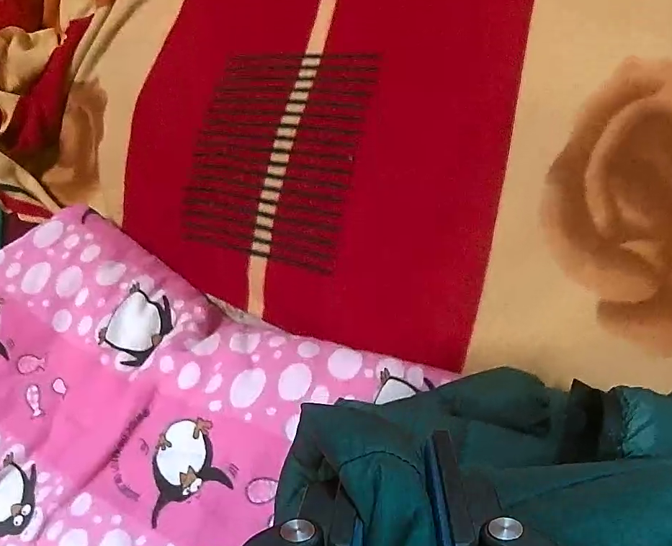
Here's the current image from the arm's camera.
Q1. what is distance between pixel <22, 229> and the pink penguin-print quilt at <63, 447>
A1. 17.7 centimeters.

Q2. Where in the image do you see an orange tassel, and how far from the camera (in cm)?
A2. Not in this picture.

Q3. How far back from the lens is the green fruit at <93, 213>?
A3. Green fruit not found.

